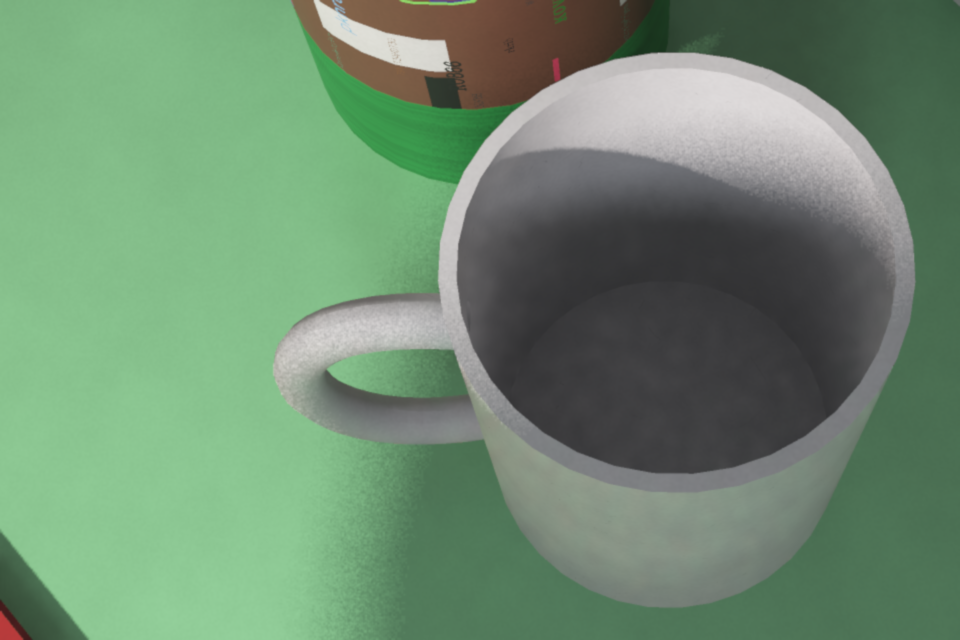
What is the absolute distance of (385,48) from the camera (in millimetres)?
327

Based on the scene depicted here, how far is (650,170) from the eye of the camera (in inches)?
12.25

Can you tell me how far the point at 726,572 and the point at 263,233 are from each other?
5.53 inches

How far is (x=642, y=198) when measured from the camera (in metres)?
0.323

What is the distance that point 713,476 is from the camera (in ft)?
0.815

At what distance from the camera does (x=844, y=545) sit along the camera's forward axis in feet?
1.138

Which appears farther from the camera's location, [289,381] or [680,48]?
[680,48]

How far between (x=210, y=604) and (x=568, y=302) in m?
0.104

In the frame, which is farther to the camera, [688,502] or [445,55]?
[445,55]

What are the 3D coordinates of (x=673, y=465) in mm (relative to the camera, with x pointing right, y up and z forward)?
(42, -32, 352)

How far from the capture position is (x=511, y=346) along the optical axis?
1.131 ft

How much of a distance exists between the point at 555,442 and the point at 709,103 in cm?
7.1

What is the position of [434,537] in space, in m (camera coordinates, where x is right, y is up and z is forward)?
(-0.010, -0.048, 0.356)

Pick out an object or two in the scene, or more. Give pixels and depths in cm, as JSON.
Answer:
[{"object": "mug", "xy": [648, 322], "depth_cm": 36.4}]

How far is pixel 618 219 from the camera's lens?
1.086 feet

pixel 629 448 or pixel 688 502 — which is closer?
pixel 688 502

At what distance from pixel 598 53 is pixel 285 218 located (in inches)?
3.55

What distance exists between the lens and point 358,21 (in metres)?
0.321
